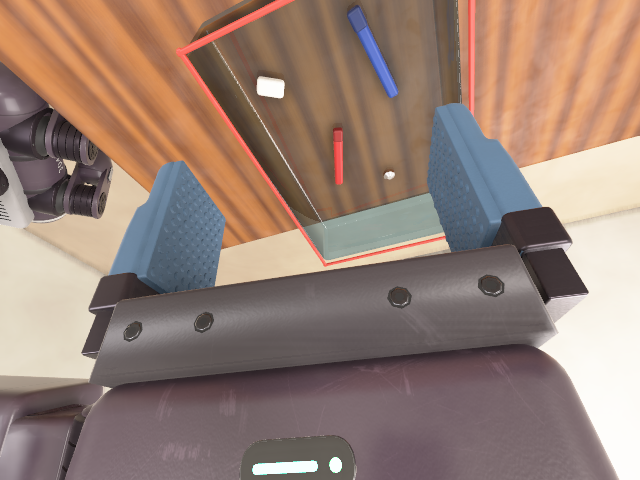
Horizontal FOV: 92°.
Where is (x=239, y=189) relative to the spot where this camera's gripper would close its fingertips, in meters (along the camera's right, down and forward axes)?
(-0.154, -0.070, 0.472)

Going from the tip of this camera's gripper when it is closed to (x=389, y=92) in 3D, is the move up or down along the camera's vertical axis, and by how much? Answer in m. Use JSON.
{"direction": "up", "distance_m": 0.183}

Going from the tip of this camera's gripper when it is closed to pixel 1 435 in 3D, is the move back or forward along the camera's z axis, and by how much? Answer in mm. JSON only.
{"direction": "forward", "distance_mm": 156}

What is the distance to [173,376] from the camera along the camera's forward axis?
2.55 inches

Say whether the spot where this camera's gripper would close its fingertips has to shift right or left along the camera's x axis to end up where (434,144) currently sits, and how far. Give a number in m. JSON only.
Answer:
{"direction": "right", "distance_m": 0.046}

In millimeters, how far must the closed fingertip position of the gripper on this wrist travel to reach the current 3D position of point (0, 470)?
398

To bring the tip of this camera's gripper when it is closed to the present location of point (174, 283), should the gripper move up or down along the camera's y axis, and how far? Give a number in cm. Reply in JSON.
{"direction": "down", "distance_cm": 4.3}

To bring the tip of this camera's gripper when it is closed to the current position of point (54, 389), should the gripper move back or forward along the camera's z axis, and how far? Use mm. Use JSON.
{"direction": "forward", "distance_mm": 204}

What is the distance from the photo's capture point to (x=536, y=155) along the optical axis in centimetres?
55.1

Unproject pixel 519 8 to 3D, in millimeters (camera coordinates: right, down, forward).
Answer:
(245, -284, 377)

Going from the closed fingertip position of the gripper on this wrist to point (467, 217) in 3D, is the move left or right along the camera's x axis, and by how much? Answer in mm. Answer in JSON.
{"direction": "right", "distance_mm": 46}

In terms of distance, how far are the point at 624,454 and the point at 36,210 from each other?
2.272 metres

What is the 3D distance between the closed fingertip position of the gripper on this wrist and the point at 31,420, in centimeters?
37.2

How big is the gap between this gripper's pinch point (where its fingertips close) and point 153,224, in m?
0.063

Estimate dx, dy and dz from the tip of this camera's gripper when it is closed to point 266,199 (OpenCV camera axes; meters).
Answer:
(-0.106, -0.054, 0.494)

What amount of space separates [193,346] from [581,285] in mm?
83

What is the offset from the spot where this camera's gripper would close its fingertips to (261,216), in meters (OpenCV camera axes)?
(-0.123, -0.022, 0.534)

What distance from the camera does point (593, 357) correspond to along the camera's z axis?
1.440m

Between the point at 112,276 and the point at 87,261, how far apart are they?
248.1cm

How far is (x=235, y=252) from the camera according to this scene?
6.608 ft
